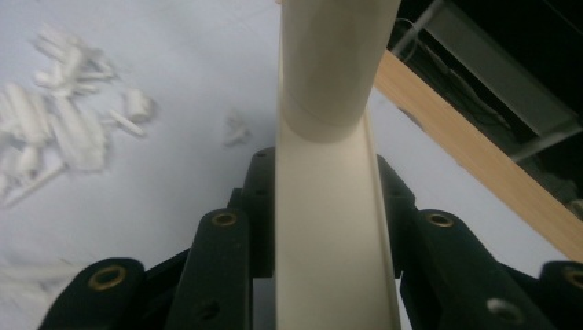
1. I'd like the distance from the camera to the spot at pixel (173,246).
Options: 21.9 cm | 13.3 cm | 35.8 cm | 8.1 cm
13.3 cm
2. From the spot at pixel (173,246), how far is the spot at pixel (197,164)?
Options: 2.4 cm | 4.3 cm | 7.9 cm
4.3 cm
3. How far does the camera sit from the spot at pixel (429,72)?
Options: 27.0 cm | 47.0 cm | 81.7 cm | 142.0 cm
142.0 cm
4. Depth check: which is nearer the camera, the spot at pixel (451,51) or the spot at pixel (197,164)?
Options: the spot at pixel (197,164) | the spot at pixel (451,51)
the spot at pixel (197,164)
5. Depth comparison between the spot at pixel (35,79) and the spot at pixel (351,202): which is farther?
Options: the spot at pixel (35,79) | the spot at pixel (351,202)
the spot at pixel (35,79)
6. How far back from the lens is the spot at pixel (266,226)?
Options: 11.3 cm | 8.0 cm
8.0 cm
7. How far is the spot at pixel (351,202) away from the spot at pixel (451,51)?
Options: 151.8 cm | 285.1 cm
151.8 cm
